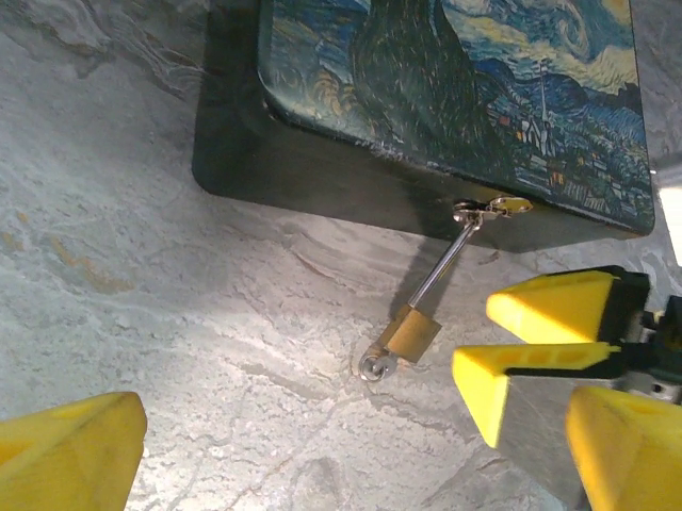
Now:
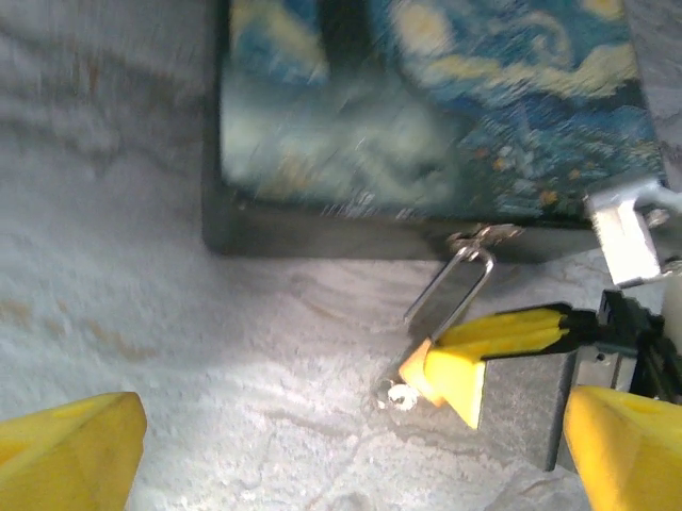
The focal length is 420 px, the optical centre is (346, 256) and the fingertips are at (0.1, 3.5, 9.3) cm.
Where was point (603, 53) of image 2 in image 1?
[612, 53]
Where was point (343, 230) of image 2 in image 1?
[353, 180]
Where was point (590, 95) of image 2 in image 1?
[599, 90]
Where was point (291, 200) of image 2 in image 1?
[324, 125]
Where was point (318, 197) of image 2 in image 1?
[350, 129]
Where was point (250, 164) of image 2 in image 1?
[286, 76]
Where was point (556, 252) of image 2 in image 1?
[538, 243]
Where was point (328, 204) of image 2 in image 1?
[360, 139]
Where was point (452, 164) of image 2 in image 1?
[478, 126]
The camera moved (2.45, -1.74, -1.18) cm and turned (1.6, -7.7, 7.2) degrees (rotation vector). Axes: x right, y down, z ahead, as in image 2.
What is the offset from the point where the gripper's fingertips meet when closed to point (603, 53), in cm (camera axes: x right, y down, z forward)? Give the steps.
Same point in image 1: (612, 53)
Lens distortion: small
With the camera's turn undone = (612, 53) rotated by (-1.6, 7.7, -7.2) degrees = (663, 11)
Parallax in x = 663 - 603 = 60 px
Pixels from centre = 663 - 346 = 317 px
Depth = (focal length * move right - pixels from centre * move ahead) / parallax = (420 * 2.45 - 317 * (-1.18)) / 60 = (1029 - (-374.06)) / 60 = 1403.06 / 60 = 23.4 cm
Right of the camera ~ 14.6 cm
Down from the camera ~ -11.4 cm
Offset = (right, down, depth) - fingertips = (14.6, -11.4, 23.4) - (0.1, 3.5, 9.3) = (14.5, -14.9, 14.1) cm
If I closed now, would that point be between the fingertips? no
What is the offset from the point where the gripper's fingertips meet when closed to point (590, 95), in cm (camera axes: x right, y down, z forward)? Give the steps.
Same point in image 1: (599, 90)
Lens distortion: small
With the camera's turn undone = (599, 90) rotated by (-1.6, 7.7, -7.2) degrees = (654, 52)
Parallax in x = 654 - 590 = 64 px
Pixels from centre = 654 - 346 = 308 px
Depth = (focal length * move right - pixels from centre * move ahead) / parallax = (420 * 2.45 - 308 * (-1.18)) / 64 = (1029 - (-363.44)) / 64 = 1392.44 / 64 = 21.8 cm
Right of the camera ~ 12.9 cm
Down from the camera ~ -8.5 cm
Offset = (right, down, depth) - fingertips = (12.9, -8.5, 21.8) - (0.1, 3.5, 9.3) = (12.8, -12.0, 12.5) cm
If I closed now, would that point be between the fingertips? no
